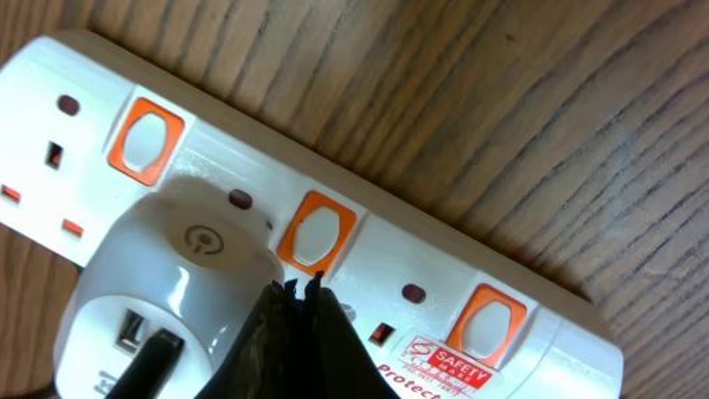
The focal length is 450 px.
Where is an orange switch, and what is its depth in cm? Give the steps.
Position in the image: (487, 328)
Edge pixels: (471, 356), (504, 295)
Span in the image = sqrt((504 - 471)^2 + (356 - 295)^2) = 69 px
True span ≈ 2.0 cm
Depth = focal length * true span / span in the image = 450 * 2.0 / 69 = 13.0 cm
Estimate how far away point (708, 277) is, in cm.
13.2
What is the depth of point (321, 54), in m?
0.130
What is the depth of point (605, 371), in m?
0.124
